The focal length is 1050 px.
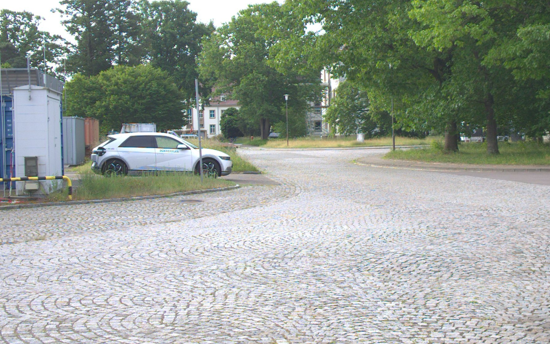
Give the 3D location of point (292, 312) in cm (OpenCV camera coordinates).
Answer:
(16, 123, 925)

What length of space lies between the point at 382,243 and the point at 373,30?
31125 millimetres

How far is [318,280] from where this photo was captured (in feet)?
37.0

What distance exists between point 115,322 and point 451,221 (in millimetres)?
9908

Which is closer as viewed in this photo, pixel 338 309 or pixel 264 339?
pixel 264 339

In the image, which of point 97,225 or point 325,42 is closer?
point 97,225

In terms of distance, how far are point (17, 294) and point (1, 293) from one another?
0.15m

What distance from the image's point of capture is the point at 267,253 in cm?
1337

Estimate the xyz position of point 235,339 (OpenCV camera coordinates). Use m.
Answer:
(-0.30, 1.27, 7.99)

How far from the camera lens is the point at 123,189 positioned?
2617cm

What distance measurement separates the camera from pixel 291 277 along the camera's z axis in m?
11.4

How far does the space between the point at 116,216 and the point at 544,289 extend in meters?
12.6

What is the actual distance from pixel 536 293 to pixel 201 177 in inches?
751

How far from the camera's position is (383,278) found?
1149 centimetres

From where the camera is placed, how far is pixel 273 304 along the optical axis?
9.61m

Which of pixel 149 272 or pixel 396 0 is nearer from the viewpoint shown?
pixel 149 272

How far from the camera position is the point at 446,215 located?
19002 millimetres

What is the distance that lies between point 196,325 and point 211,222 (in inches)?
418

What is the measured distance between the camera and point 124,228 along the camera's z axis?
19.3 meters

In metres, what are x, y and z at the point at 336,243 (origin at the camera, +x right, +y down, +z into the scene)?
(0.83, 0.97, 14.33)

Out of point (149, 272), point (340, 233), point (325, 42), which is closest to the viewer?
point (149, 272)

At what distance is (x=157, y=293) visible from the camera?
10364mm

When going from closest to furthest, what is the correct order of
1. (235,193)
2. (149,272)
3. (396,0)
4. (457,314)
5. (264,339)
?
1. (264,339)
2. (457,314)
3. (149,272)
4. (235,193)
5. (396,0)
